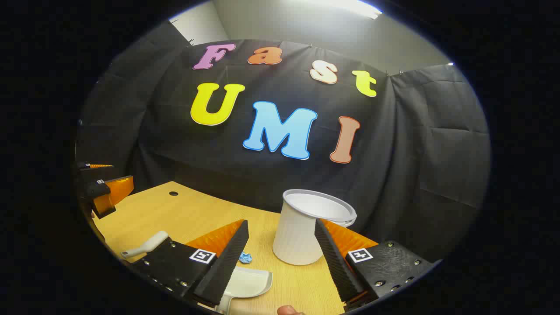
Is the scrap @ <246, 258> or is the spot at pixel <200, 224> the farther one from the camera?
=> the spot at pixel <200, 224>
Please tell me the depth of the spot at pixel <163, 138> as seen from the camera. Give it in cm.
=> 66.4 cm
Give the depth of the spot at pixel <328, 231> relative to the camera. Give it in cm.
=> 11.3 cm
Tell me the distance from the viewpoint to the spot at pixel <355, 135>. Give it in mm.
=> 782 mm
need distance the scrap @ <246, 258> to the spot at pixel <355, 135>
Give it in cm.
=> 89.3 cm
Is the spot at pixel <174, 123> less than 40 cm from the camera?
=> no
